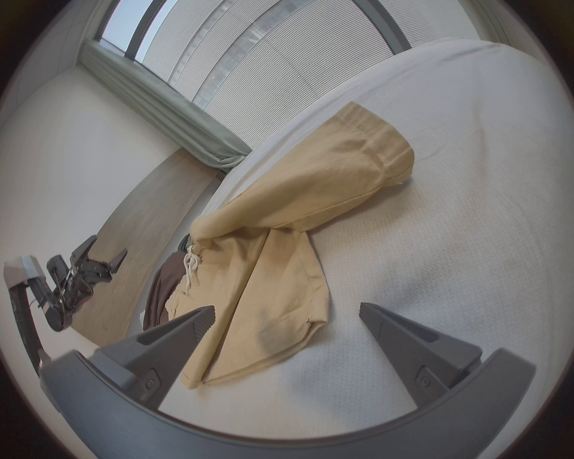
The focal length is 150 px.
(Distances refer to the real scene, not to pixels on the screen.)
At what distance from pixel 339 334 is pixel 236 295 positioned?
0.352 feet

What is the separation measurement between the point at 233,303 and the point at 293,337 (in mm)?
80

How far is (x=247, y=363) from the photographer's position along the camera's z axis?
9.4cm

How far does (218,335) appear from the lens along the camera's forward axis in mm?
127

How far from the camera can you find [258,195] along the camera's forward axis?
0.131 meters

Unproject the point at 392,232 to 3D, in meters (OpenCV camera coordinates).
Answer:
(0.067, 0.001, 0.086)

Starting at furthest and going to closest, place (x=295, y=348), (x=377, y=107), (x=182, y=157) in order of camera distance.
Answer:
1. (x=182, y=157)
2. (x=377, y=107)
3. (x=295, y=348)

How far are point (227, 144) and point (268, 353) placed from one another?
1.300 metres

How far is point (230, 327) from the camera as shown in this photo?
0.417 ft

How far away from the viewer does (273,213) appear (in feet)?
0.461

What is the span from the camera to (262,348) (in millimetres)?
95

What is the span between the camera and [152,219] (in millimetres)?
758

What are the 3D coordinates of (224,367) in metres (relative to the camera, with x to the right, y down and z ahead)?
(-0.056, 0.123, 0.105)

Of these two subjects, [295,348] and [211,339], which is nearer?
[295,348]

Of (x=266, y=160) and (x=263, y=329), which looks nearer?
(x=263, y=329)

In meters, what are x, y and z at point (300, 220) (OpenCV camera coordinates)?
(0.011, -0.008, 0.131)

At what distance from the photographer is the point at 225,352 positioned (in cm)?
11.4

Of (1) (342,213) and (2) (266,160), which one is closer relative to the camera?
(1) (342,213)

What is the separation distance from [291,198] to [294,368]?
0.398 ft

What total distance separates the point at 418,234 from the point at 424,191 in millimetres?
33

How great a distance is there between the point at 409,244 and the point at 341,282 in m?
0.048

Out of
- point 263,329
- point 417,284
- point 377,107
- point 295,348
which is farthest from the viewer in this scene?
point 377,107

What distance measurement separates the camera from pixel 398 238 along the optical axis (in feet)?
0.267
